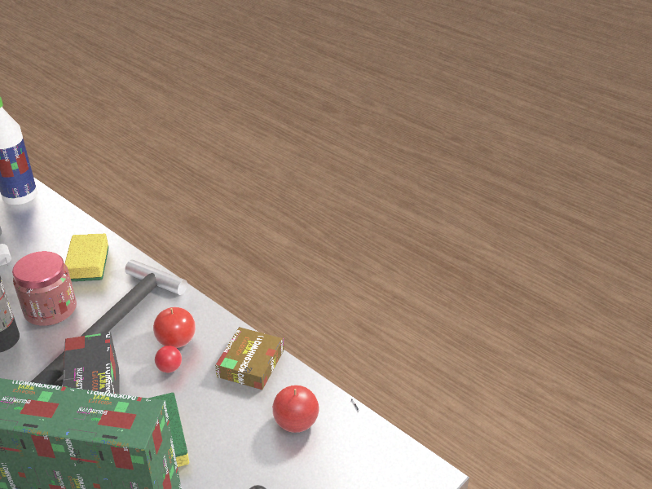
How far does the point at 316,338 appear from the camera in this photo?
7.301 feet

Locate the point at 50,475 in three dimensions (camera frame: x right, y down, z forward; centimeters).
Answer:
(-27.8, 23.3, 79.6)

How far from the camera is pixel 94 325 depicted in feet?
4.006

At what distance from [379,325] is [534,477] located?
0.613 metres

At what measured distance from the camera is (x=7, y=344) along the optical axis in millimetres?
1210

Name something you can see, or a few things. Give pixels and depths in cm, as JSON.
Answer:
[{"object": "box", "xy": [249, 358], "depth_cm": 116.7}, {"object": "hammer", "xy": [120, 309], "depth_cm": 125.3}]

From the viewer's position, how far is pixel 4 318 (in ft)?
3.886

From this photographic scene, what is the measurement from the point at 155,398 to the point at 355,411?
0.929 feet

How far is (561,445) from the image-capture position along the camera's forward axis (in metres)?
1.944

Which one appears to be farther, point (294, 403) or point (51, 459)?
point (294, 403)

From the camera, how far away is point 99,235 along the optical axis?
4.546 feet

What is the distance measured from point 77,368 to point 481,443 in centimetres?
117.3

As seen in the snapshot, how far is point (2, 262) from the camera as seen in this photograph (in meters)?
1.367

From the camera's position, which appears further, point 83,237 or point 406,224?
point 406,224

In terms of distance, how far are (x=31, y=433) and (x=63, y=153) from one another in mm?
2389

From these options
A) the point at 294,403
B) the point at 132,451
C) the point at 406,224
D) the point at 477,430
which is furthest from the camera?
the point at 406,224

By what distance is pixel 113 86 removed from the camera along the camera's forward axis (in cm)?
339.7

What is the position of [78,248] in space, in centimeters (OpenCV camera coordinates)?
(-42.5, 0.8, 135.7)
